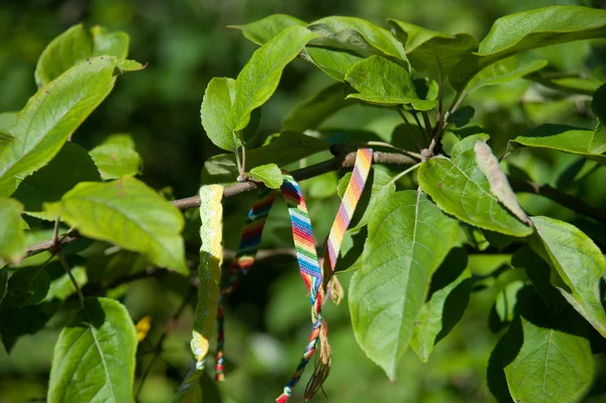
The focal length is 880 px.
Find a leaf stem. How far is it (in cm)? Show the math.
Location: (71, 277)
Opposite edges: (58, 250), (85, 309)
Apparent size = sqrt((85 - 58)^2 + (309 - 250)^2) = 65 px
Physical size: about 3.1 cm
Depth = focal length * physical size / apparent size = 880 * 3.1 / 65 = 42.0 cm
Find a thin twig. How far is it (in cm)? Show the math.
Location: (410, 128)
Opposite edges: (396, 106), (421, 148)
Apparent size = sqrt((421 - 396)^2 + (148 - 106)^2) = 49 px
Physical size: about 2.5 cm
Depth = focal length * physical size / apparent size = 880 * 2.5 / 49 = 44.9 cm
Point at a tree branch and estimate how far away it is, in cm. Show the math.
Location: (249, 185)
Opposite edges: (28, 248), (416, 161)
Apparent size = sqrt((416 - 28)^2 + (248 - 161)^2) = 398 px
Physical size: about 19.8 cm
Depth = focal length * physical size / apparent size = 880 * 19.8 / 398 = 43.8 cm
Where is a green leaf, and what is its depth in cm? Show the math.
Location: (397, 274)
Opposite edges: (373, 359), (421, 193)
Apparent size = sqrt((421 - 373)^2 + (359 - 193)^2) = 173 px
Physical size: about 7.4 cm
Depth = focal length * physical size / apparent size = 880 * 7.4 / 173 = 37.6 cm
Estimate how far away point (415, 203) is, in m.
0.399
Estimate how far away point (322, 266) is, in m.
0.431
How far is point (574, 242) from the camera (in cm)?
38.9
